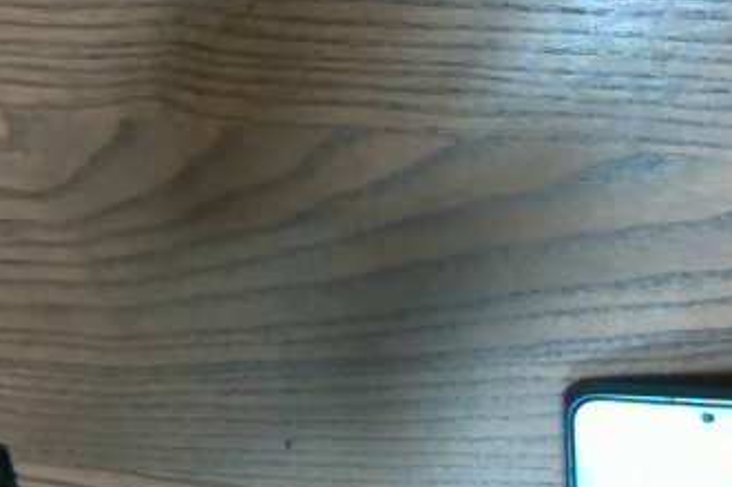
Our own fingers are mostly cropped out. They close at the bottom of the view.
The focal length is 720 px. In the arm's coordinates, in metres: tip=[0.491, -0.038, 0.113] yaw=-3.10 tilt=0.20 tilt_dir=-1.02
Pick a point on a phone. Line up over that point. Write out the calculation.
Phone: at (668, 446)
Spot straight below the gripper: (407, 234)
Offset right in the picture ≈ 0.079 m
Offset up in the picture ≈ -0.058 m
Picture right, in the arm's axes = (cos(yaw), sin(yaw)) = (cos(-3.10), sin(-3.10)) = (-0.999, -0.042)
Picture up, in the arm's axes = (-sin(yaw), cos(yaw)) = (0.042, -0.999)
Move = offset right × picture right + offset up × picture up = 0.079 × (-0.999, -0.042) + (-0.058) × (0.042, -0.999) = (-0.081, 0.055) m
New position = tip + move = (0.491, -0.038) + (-0.081, 0.055) = (0.410, 0.017) m
Distance to move = √((-0.081)² + 0.055²) = 0.098 m
Lined up already (within 0.02 m)? 0.098 ≥ 0.02, so no
